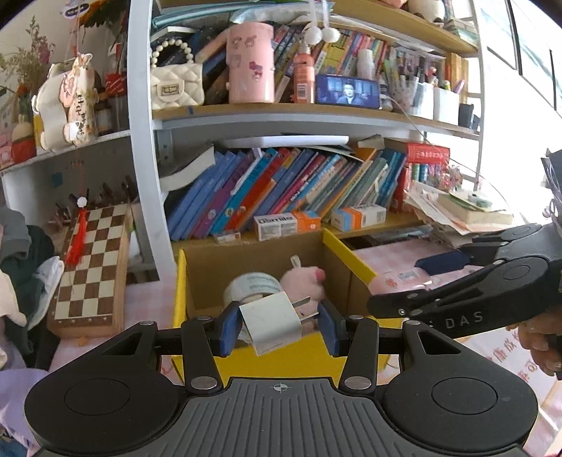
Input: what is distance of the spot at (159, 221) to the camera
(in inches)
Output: 17.8
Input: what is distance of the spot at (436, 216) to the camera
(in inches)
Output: 21.0
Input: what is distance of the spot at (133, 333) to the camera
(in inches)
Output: 3.2
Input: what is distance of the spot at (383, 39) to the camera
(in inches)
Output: 19.1
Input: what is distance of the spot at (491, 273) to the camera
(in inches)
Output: 4.4
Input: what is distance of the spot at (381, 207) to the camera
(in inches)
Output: 25.5
